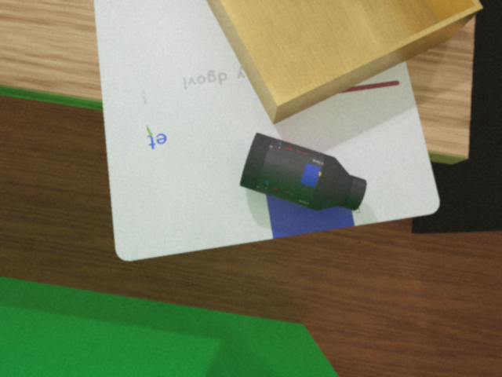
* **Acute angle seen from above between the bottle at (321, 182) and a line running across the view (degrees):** 18°
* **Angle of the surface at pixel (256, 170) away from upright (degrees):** 61°
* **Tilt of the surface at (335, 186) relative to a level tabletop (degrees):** 33°
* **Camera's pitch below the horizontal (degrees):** 81°
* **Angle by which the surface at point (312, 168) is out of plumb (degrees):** 83°
